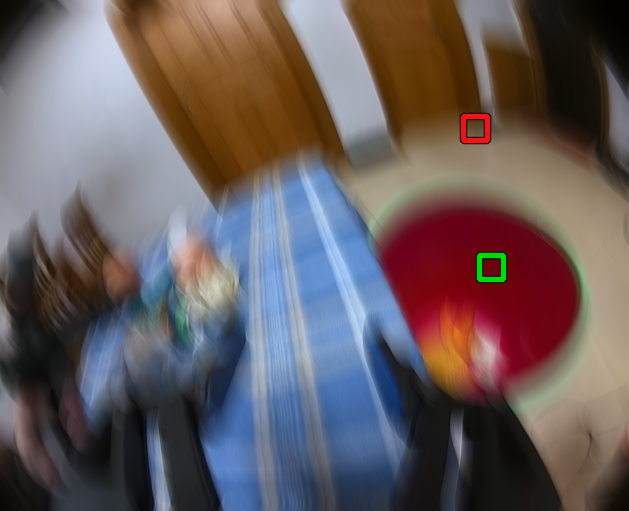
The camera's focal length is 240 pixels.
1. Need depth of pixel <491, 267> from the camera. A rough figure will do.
roughly 273 mm
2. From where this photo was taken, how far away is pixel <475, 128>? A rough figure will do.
roughly 1471 mm
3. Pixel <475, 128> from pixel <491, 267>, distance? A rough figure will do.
roughly 2074 mm
